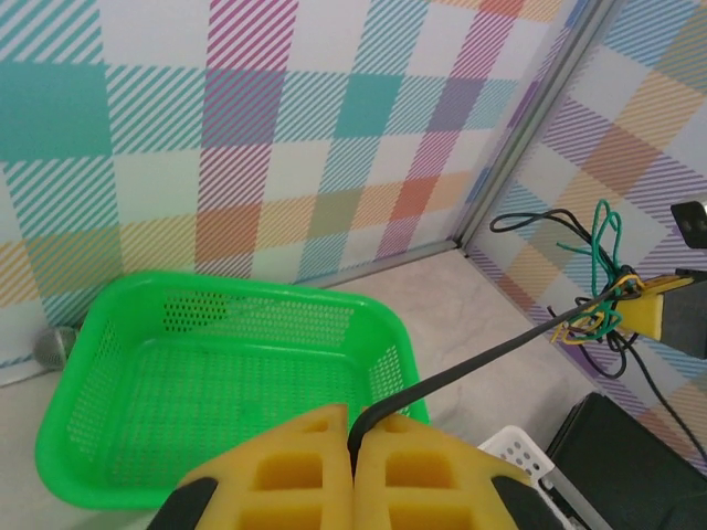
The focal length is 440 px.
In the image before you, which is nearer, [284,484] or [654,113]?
[284,484]

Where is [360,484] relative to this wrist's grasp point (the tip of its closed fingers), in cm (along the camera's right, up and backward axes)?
(0.1, 0.4, 3.0)

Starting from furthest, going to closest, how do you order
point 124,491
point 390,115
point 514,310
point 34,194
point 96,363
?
point 514,310
point 390,115
point 96,363
point 34,194
point 124,491

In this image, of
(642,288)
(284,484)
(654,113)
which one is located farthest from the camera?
(654,113)

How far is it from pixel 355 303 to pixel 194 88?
32.0 cm

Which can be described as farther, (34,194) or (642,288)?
(34,194)

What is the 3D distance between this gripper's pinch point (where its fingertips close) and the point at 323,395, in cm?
50.4

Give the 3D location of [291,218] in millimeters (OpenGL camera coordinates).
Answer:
(-82, 71, -634)

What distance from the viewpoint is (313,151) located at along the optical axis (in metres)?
0.571

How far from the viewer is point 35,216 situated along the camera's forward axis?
0.417 metres

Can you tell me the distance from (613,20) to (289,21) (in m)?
0.537

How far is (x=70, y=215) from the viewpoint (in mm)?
436

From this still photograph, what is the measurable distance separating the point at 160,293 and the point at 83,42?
0.927 feet

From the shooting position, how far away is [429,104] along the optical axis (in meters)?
0.640

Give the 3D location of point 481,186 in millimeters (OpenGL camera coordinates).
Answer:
(272, 164, -882)

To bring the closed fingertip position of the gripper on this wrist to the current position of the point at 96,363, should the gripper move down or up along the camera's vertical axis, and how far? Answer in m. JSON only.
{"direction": "down", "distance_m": 0.071}

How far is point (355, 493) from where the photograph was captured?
0.061 meters

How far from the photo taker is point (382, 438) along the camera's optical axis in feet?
0.242

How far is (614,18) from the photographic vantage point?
0.658 meters

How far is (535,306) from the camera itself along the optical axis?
2.886ft

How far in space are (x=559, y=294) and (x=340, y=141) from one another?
53.4 cm

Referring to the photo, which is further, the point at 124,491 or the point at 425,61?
the point at 425,61

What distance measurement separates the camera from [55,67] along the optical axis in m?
0.345

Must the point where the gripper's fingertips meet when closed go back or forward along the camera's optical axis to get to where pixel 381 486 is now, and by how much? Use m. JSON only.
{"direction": "back", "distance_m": 0.032}

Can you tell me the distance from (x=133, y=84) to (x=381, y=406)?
1.338 feet

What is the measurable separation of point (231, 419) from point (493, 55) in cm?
63.0

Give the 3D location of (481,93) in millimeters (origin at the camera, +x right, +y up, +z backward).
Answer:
(215, 278, -693)
